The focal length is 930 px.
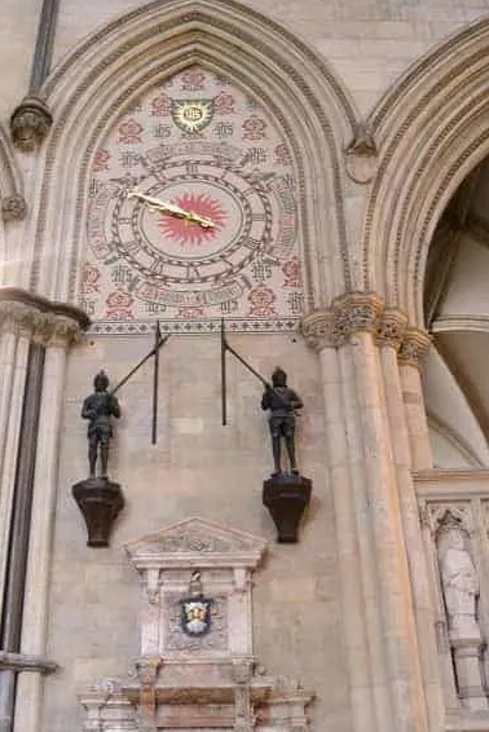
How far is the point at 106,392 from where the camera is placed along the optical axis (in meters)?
8.59

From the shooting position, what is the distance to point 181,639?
7669 mm

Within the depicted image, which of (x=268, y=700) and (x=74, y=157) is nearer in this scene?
(x=268, y=700)

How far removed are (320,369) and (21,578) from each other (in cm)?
329

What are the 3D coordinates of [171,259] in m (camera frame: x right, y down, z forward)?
(-0.76, -1.11, 9.59)

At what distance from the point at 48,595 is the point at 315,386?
3054mm

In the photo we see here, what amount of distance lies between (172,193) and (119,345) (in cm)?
194

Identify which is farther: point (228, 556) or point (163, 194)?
point (163, 194)

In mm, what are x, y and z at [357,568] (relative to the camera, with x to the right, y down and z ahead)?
(929, 1663, 7787)

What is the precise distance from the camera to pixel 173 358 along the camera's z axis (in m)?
9.01

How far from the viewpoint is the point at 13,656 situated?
24.1ft

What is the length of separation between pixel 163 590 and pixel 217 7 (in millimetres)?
6888

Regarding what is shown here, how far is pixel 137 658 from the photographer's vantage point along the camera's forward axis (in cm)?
751

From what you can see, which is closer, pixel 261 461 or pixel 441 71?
pixel 261 461

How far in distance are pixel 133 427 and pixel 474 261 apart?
25.1 feet

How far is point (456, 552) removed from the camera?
8.04m

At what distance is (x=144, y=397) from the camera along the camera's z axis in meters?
8.82

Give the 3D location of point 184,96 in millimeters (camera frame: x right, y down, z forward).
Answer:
(-703, -3153, 10756)

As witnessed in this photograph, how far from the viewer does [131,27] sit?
1067 cm

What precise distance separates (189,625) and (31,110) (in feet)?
18.1

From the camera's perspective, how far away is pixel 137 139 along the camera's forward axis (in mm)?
10383
